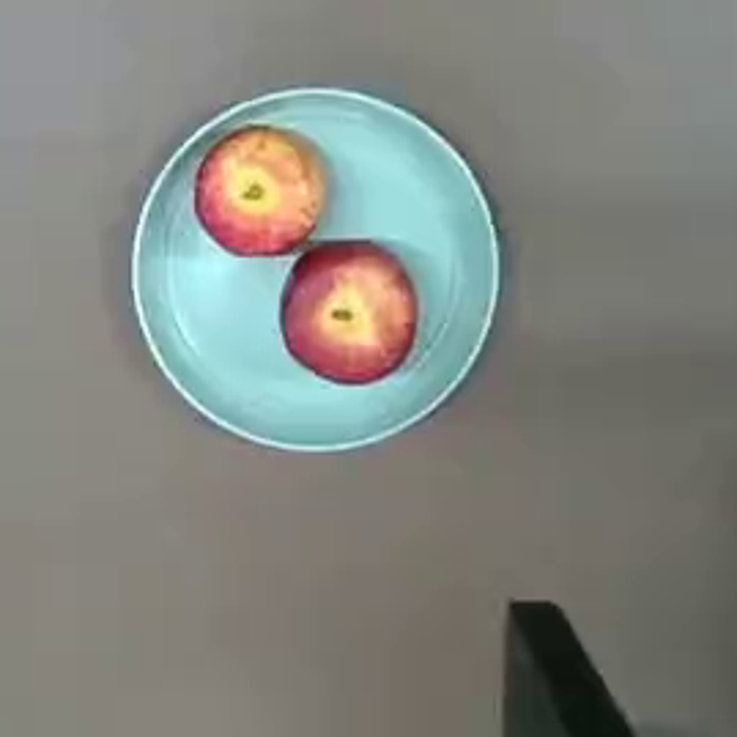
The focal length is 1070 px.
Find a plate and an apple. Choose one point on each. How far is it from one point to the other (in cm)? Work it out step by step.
Plate: at (406, 190), depth ≈ 58.8 cm
Apple: at (346, 297), depth ≈ 53.6 cm
Offset in the image plane ≈ 6.9 cm
Depth offset = 58.8 - 53.6 = 5.2 cm
Total distance = sqrt(offset in the image plane^2 + depth offset^2) = sqrt(6.9^2 + 5.2^2) = 8.6 cm
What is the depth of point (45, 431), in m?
0.623
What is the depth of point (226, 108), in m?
0.596
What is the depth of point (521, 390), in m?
0.609
